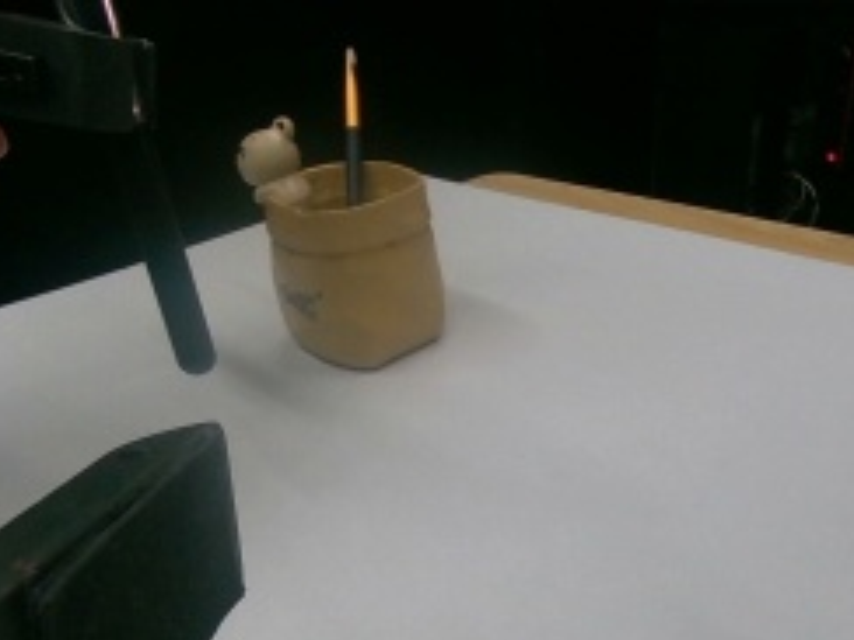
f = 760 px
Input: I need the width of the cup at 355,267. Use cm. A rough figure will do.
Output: Roughly 8 centimetres.
